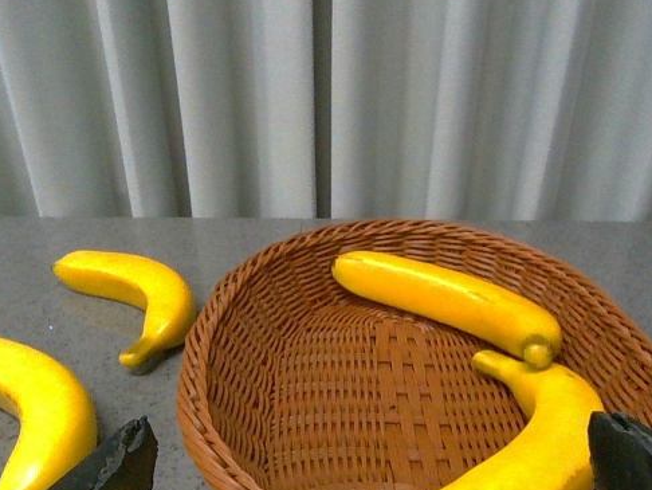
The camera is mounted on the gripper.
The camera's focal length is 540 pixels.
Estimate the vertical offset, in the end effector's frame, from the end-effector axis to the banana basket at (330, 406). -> 14.7 centimeters down
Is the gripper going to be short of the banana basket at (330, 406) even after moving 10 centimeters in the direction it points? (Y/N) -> Y
